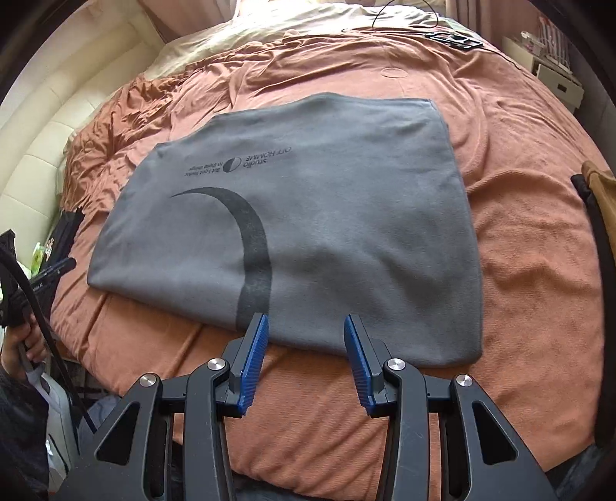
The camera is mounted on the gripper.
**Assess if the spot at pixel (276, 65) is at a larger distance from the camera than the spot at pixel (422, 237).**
Yes.

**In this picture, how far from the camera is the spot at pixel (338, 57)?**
About 38.2 cm.

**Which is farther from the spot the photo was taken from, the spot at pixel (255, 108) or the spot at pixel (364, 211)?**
The spot at pixel (255, 108).

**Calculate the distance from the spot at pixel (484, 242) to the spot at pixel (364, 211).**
About 11.7 cm.

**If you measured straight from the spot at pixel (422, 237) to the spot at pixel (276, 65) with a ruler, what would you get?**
About 51.7 cm.

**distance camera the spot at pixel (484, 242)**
About 17.8 cm.

